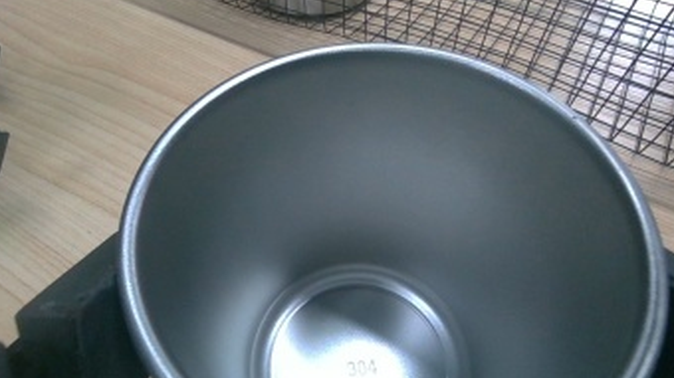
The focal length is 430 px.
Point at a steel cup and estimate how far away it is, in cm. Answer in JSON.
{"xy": [389, 262], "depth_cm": 11.9}
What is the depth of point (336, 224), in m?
0.110
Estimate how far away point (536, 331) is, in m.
0.086
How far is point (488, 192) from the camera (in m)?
0.094
